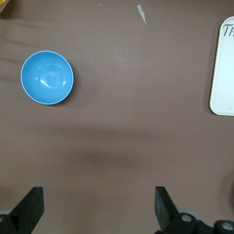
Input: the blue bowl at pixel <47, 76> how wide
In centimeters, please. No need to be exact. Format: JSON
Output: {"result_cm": 13}
